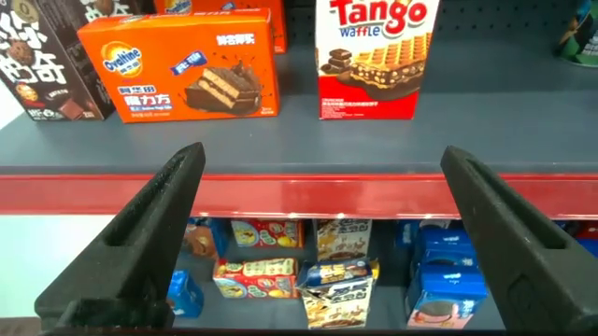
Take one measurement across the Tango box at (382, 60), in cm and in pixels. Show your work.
Actual size ≈ 10.0 cm
Edges: (316, 60), (426, 60)
Size in the image = 426 - 316 = 110 px
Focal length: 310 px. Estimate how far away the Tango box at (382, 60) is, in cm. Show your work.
Distance = focal length × actual size / size in the image = 310 × 10.0 / 110 = 28.2 cm
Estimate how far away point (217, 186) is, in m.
0.280
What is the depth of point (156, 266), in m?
0.082
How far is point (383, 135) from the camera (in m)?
0.295
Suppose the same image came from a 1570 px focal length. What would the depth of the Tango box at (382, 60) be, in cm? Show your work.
Distance = focal length × actual size / size in the image = 1570 × 10.0 / 110 = 142.7 cm
